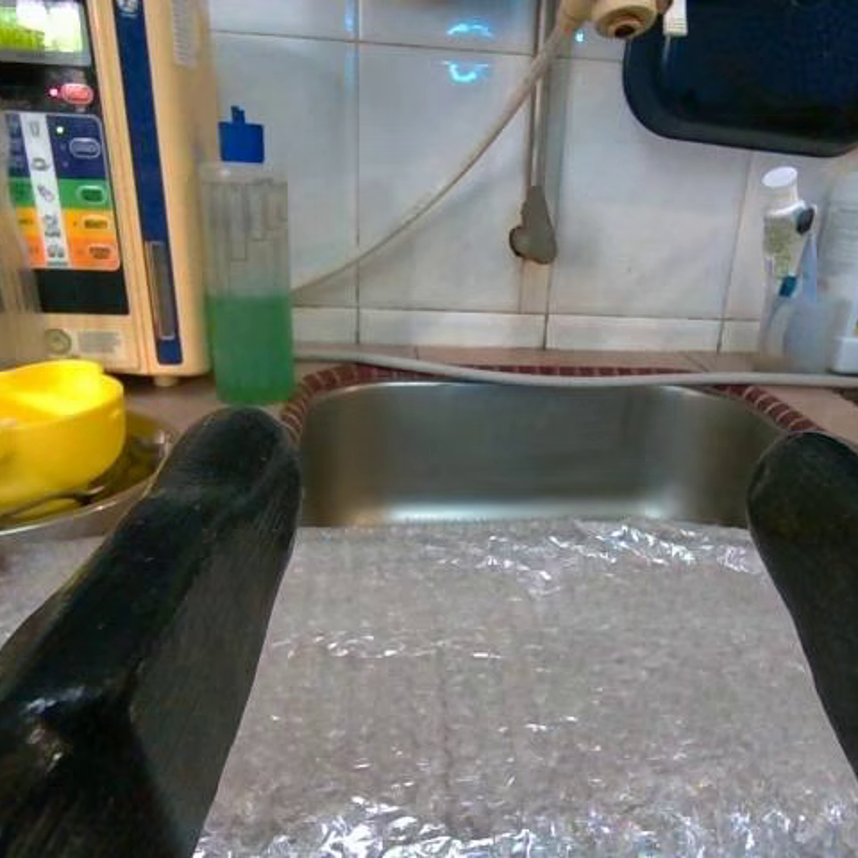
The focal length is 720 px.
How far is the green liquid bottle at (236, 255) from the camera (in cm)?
48.6
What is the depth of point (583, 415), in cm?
67.2
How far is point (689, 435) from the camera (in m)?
0.669
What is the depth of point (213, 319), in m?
0.513
